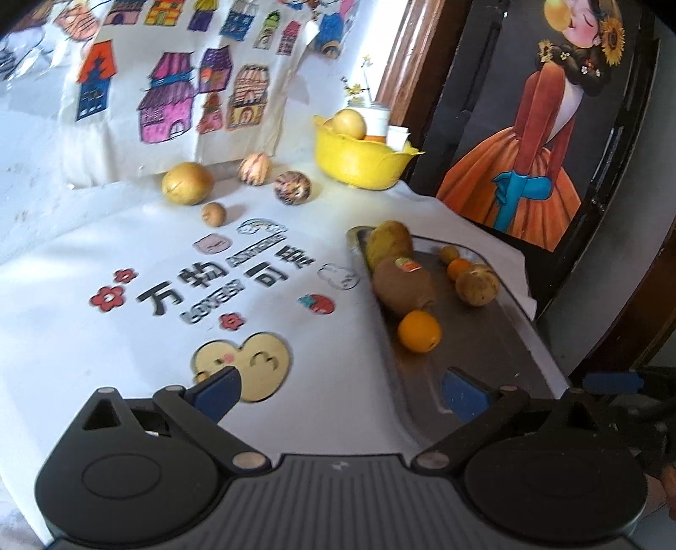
In camera coordinates, the spot at pixel (584, 167) has a depth of 81.1 cm.
The real-world distance between the spot at pixel (118, 111) and the spot at pixel (584, 167) is approximately 128.4 cm.
Of the spot at pixel (118, 111) and the spot at pixel (185, 84), the more distant from the viewpoint is the spot at pixel (185, 84).
The distance separating the spot at pixel (225, 293) and the spot at pixel (217, 209) is roughly 11.6 cm.
Looking through the camera, the spot at pixel (217, 209) is about 30.9 cm away.
